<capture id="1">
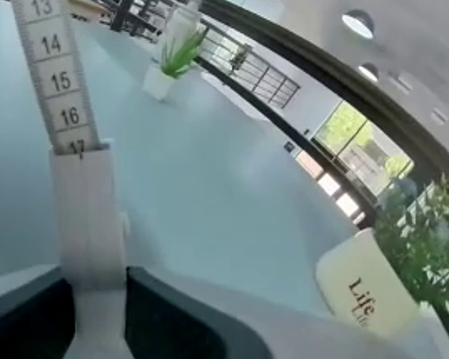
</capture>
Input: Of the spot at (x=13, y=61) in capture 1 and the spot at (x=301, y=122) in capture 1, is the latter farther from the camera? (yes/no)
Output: Yes
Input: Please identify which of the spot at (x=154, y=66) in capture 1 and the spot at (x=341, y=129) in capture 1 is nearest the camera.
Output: Between the spot at (x=154, y=66) in capture 1 and the spot at (x=341, y=129) in capture 1, the one closer to the camera is the spot at (x=154, y=66) in capture 1.
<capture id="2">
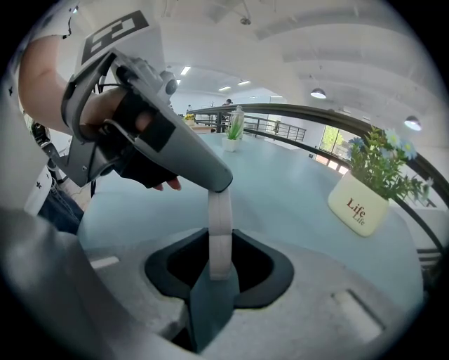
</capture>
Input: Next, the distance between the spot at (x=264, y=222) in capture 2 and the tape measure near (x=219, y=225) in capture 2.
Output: Measured point to point, the spot at (x=264, y=222) in capture 2 and the tape measure near (x=219, y=225) in capture 2 are 75 millimetres apart.
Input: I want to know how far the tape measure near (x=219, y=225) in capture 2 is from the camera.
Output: Seen from the camera, the tape measure near (x=219, y=225) in capture 2 lies at a depth of 97 millimetres.
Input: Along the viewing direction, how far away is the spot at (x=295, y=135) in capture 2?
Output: Seen from the camera, the spot at (x=295, y=135) in capture 2 lies at a depth of 4807 millimetres.
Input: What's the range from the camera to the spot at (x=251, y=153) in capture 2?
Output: The camera's distance to the spot at (x=251, y=153) in capture 2 comes out to 404 millimetres.
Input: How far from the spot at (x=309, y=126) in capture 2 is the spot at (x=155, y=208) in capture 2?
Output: Measured in 3D, the distance from the spot at (x=155, y=208) in capture 2 to the spot at (x=309, y=126) in capture 2 is 6893 millimetres.
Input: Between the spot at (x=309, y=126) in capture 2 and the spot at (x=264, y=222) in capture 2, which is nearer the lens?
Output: In the depth comparison of the spot at (x=264, y=222) in capture 2 and the spot at (x=309, y=126) in capture 2, the closer one is the spot at (x=264, y=222) in capture 2.
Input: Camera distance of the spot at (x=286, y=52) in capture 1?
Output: The photo places the spot at (x=286, y=52) in capture 1 at a depth of 754 millimetres.
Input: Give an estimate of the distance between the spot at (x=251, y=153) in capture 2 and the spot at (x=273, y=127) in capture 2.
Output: The real-world distance between the spot at (x=251, y=153) in capture 2 and the spot at (x=273, y=127) in capture 2 is approximately 5199 millimetres.
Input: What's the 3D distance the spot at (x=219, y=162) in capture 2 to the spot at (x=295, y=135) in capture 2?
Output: The spot at (x=219, y=162) in capture 2 and the spot at (x=295, y=135) in capture 2 sit about 6514 millimetres from each other.
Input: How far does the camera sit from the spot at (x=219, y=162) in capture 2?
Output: The spot at (x=219, y=162) in capture 2 is at a depth of 71 millimetres.
